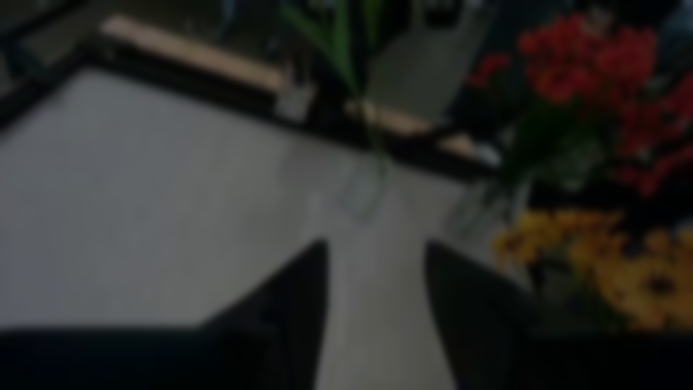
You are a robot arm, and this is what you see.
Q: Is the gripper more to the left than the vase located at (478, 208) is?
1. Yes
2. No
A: 1
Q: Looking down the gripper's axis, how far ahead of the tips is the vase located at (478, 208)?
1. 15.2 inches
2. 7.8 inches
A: 1
